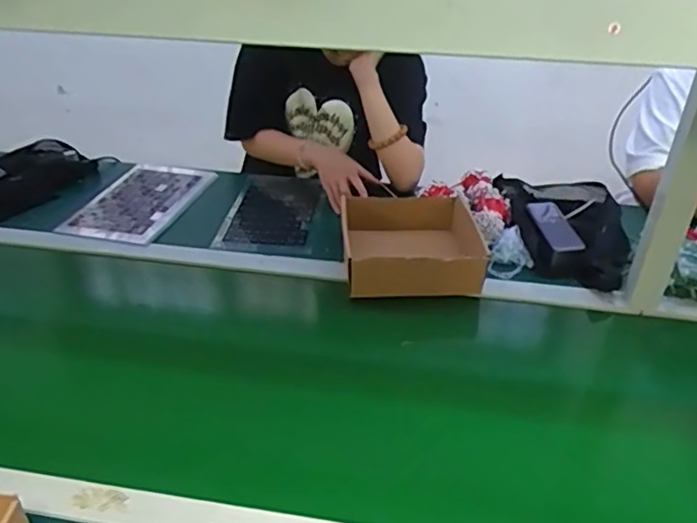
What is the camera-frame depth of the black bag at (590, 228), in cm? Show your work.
Edge pixels: (493, 179), (621, 286)
Physical size across the line of sight ≈ 28.0 cm
Size in the image = sqrt((621 - 493)^2 + (286 - 179)^2) = 167 px
Focal length ≈ 600 px
Depth = focal length * physical size / size in the image = 600 * 28.0 / 167 = 100.6 cm
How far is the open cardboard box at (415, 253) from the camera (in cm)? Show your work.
Edge pixels: (344, 248), (488, 249)
Physical size across the line of sight ≈ 23.0 cm
Size in the image = sqrt((488 - 344)^2 + (249 - 248)^2) = 144 px
Depth = focal length * physical size / size in the image = 600 * 23.0 / 144 = 95.8 cm
